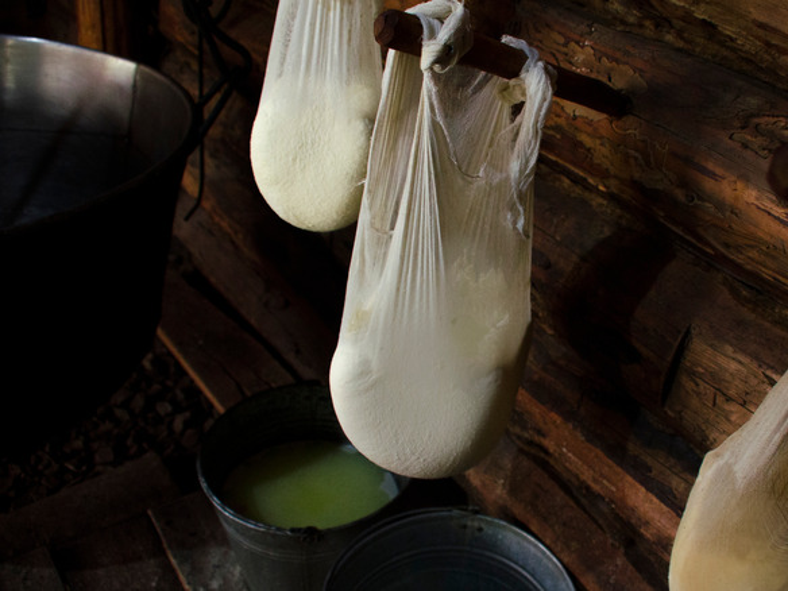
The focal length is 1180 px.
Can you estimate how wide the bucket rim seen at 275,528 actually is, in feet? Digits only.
0.9
